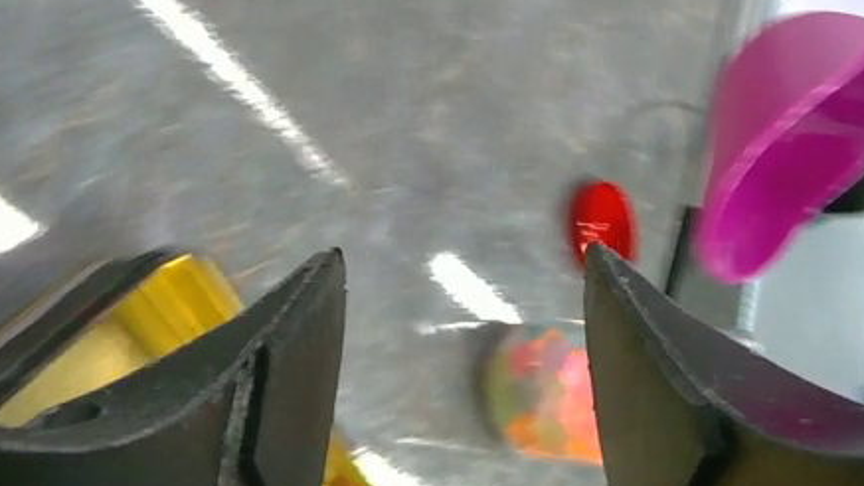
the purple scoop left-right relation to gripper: Right
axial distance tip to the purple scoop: 3.9cm
